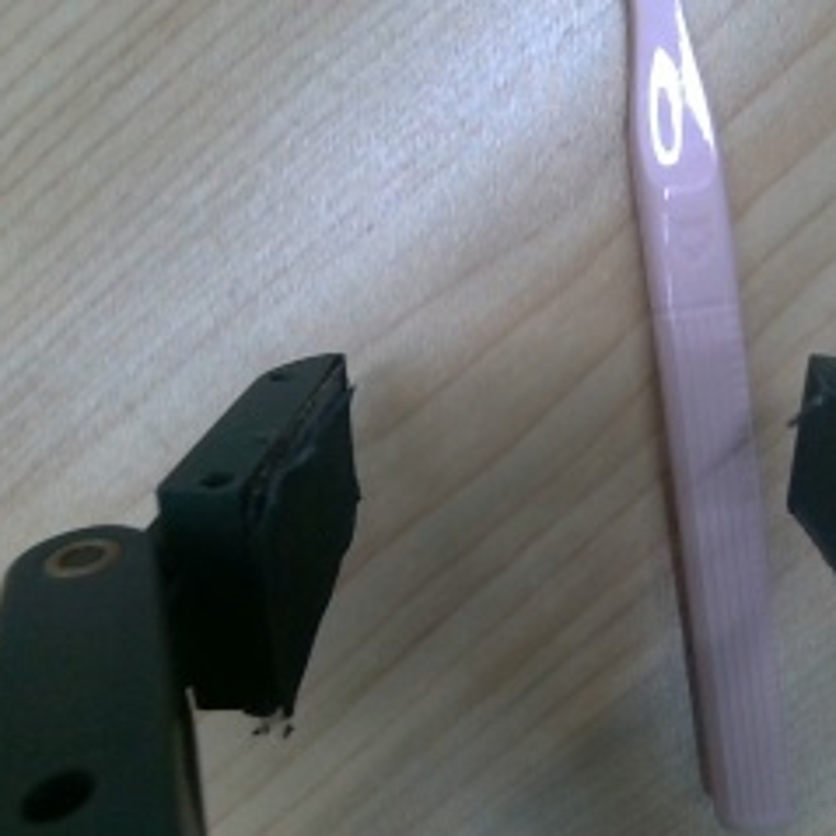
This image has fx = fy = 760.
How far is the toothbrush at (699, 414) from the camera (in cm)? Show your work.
True span ≈ 1.3 cm
Opposite edges: (667, 418), (751, 408)
Apparent span = √((751 − 667)² + (418 − 408)²) = 85 px
Depth = focal length × true span / apparent span = 760 × 1.3 / 85 = 11.6 cm
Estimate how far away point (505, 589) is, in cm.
12.3
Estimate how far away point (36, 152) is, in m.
0.109
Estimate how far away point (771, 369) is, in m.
0.118
